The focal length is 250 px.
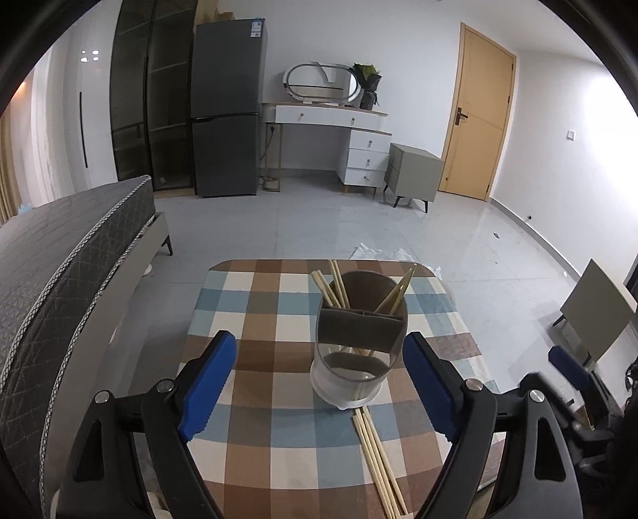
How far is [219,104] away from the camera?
4.175 feet

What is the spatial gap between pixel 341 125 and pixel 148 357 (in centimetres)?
180.0

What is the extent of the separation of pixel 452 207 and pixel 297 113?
1.689m

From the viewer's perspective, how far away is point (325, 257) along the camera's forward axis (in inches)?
48.83

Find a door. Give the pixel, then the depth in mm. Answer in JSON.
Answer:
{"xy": [475, 111], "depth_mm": 1850}

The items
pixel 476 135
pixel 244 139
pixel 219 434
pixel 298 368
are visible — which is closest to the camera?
pixel 219 434

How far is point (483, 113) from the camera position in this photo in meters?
1.860

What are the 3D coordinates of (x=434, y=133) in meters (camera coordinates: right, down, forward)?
(1.191, -1.422, 2.025)

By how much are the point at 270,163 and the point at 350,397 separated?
85.04 inches

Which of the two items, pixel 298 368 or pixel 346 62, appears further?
pixel 346 62

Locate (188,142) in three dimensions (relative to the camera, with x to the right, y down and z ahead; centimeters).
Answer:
(-95.0, -95.0, 144.5)

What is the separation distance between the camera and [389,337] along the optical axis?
299mm

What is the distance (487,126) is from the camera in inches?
77.13

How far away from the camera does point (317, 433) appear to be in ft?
0.970

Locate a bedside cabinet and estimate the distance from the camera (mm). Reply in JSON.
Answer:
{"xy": [415, 175], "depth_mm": 1664}

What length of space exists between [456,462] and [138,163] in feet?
7.527

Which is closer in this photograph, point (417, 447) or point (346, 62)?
point (417, 447)

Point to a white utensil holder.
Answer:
(353, 351)

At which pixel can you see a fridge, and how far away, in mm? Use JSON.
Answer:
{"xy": [227, 107], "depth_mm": 1301}

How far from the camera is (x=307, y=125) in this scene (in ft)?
6.408

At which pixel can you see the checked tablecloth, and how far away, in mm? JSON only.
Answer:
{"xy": [263, 319], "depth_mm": 454}

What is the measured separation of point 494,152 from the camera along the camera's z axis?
85.20 inches

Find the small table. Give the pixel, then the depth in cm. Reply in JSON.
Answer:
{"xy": [459, 319], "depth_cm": 48.8}
